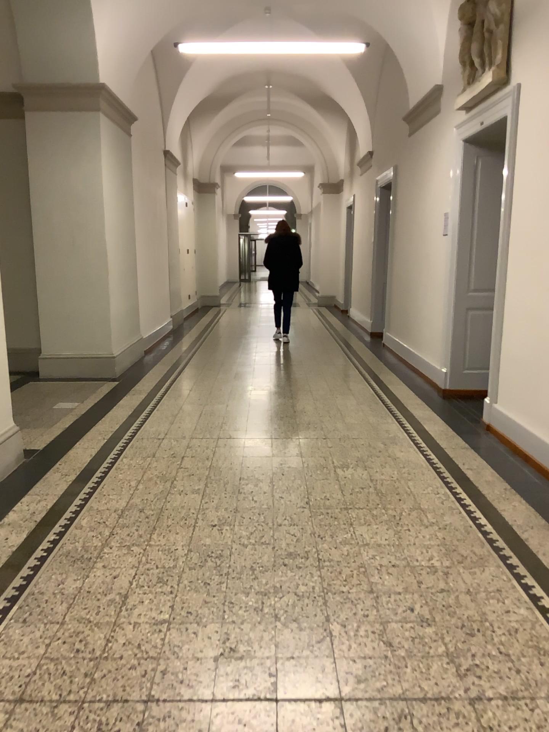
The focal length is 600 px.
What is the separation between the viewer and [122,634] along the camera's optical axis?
7.17ft

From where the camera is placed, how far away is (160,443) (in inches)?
168

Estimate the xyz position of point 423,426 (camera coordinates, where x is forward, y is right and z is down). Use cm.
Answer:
(470, 116, 53)

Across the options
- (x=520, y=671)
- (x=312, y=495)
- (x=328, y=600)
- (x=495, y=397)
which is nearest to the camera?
(x=520, y=671)

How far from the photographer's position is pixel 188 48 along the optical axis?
4.88m

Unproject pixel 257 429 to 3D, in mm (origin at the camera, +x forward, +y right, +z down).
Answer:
(4594, -121, 539)

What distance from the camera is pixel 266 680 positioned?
1956 mm

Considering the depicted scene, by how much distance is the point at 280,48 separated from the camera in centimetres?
477

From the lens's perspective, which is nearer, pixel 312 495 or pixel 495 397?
pixel 312 495

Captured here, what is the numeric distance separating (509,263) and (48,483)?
347 centimetres

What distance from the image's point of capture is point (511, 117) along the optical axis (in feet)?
14.0

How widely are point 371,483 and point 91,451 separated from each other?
6.19 feet

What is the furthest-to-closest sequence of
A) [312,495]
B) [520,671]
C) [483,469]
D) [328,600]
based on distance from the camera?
1. [483,469]
2. [312,495]
3. [328,600]
4. [520,671]

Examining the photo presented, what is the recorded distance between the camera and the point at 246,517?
3.13m

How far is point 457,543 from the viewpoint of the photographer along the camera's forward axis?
9.38ft

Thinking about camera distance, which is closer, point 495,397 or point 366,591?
point 366,591

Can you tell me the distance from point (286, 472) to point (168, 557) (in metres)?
1.18

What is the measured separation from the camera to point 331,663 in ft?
6.67

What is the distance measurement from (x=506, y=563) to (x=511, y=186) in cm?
276

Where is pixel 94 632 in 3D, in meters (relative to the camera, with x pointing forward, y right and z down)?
(2.20, -0.65, 1.00)

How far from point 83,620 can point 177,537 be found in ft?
2.31

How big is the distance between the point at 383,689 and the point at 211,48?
4.65m

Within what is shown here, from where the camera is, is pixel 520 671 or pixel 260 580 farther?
pixel 260 580
